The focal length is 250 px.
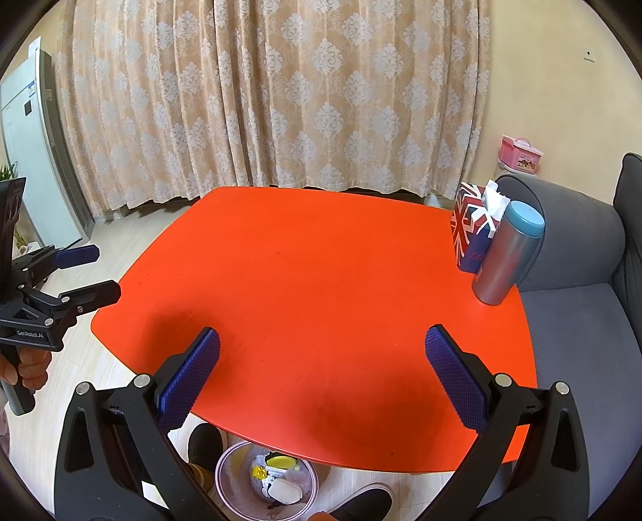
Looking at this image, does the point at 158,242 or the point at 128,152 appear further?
the point at 128,152

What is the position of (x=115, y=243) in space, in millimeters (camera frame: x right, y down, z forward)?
(-1465, -113, 1312)

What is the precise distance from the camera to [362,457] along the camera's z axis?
191 millimetres

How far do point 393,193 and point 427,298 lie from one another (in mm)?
1151

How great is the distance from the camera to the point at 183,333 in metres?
0.305

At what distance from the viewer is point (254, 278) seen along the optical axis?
0.385m

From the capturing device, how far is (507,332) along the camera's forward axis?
0.282m

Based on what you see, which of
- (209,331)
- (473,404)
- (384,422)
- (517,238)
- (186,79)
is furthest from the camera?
(186,79)

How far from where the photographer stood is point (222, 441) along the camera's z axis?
52.6cm

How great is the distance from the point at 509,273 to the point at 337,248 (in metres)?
0.290

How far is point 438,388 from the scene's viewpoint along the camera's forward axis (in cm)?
24.2

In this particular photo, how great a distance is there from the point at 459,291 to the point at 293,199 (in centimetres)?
40.9

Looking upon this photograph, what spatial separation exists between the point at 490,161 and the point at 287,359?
4.901 feet

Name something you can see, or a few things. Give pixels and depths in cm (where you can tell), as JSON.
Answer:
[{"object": "grey sofa", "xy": [578, 321]}, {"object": "clear round bin", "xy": [229, 461]}, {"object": "Union Jack tissue box", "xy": [472, 223], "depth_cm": 33.6}, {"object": "teal lid", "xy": [524, 219], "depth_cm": 22.7}]

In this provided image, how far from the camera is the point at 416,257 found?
0.412 meters

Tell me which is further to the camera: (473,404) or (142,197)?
(142,197)

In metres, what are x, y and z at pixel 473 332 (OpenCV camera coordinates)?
(0.219, 0.104, 0.293)

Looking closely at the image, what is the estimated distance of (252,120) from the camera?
1.018 metres
